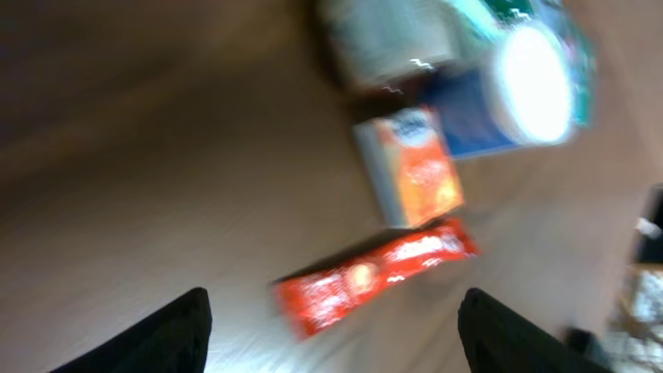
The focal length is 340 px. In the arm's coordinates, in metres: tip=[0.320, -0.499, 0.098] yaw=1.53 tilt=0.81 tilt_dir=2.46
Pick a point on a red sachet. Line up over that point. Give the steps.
Red sachet: at (321, 295)
Spot straight below the gripper: (233, 275)
Gap right in the picture ≈ 0.048 m
Gap up in the picture ≈ -0.012 m
Picture right, in the arm's axes = (cos(yaw), sin(yaw)) = (cos(1.53), sin(1.53)) = (0.041, 0.999)
Picture up, in the arm's axes = (-sin(yaw), cos(yaw)) = (-0.999, 0.041)
Move = gap right × picture right + gap up × picture up = 0.048 × (0.041, 0.999) + (-0.012) × (-0.999, 0.041) = (0.014, 0.047) m
Target = tip + move = (0.320, -0.499) + (0.014, 0.047) = (0.334, -0.452) m
Distance to move = √(0.014² + 0.047²) = 0.049 m
Lined up before moving (within 0.02 m)? 0.049 ≥ 0.02, so no
